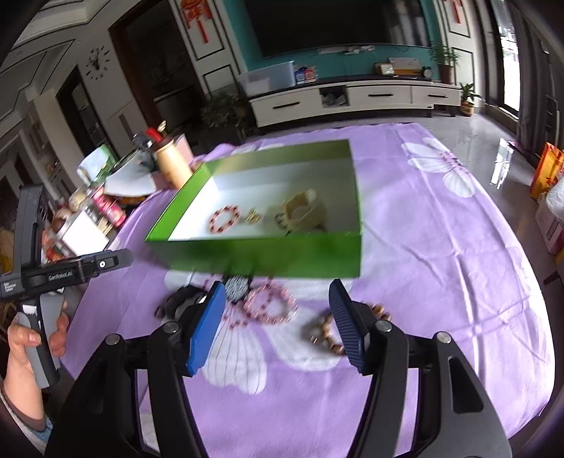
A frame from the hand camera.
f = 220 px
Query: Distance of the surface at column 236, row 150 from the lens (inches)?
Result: 23.9
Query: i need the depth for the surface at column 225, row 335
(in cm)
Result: 22.0
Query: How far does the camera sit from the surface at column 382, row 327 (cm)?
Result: 6.9
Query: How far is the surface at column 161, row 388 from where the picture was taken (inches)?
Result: 1.7
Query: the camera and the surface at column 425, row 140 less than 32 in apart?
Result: Yes
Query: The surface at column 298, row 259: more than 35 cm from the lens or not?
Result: No
